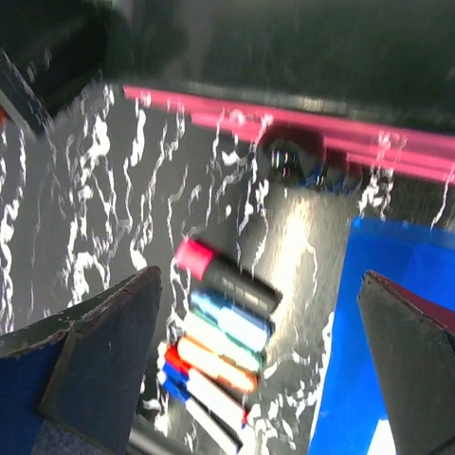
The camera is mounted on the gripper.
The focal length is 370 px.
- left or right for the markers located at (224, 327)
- left
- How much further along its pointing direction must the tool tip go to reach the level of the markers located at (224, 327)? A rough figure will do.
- 74 mm
